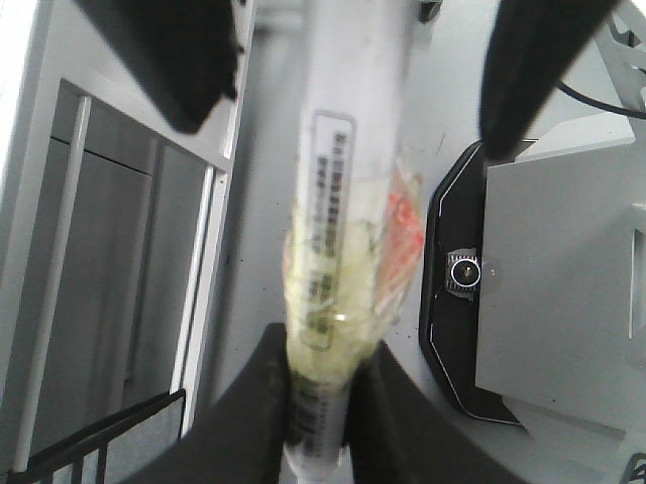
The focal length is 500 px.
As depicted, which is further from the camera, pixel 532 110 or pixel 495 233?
pixel 495 233

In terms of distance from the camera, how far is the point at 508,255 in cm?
73.1

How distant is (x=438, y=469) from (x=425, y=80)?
3.451 feet

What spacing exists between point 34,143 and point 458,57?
0.905m

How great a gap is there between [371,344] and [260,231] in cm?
96.7

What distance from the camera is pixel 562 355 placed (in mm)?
568

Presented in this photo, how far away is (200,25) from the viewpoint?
0.076m

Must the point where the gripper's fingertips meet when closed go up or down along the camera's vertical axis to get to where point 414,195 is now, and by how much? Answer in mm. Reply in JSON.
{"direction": "up", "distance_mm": 38}

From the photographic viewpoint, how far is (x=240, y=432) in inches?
2.82

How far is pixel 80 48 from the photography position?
373 millimetres

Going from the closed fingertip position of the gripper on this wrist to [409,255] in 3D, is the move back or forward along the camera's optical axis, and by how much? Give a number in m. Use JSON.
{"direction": "back", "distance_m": 0.018}

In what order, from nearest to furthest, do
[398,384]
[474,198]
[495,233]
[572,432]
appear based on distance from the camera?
[398,384]
[572,432]
[495,233]
[474,198]

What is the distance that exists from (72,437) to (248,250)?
62.3 centimetres

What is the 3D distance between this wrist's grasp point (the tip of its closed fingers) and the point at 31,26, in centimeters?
27.2

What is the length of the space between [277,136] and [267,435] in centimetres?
102.9

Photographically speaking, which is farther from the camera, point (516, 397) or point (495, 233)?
point (495, 233)

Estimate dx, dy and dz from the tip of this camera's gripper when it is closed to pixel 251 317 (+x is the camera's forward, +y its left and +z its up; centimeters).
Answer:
(91.9, 14.9, -16.5)

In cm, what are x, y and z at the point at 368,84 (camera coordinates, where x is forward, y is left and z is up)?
(6.4, -0.6, 1.8)

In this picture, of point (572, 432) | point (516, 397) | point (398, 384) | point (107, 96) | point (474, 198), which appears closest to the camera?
point (398, 384)

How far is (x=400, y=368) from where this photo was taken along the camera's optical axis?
92 mm

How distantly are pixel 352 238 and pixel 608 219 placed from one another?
0.521 meters

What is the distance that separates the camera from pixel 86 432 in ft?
1.522

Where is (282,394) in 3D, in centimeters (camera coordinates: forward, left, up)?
(8.4, 0.7, -2.9)

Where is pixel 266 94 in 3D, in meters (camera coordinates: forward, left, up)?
(1.090, 0.124, 0.279)

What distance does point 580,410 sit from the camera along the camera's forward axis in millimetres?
528

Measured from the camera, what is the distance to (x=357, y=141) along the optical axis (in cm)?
6.8
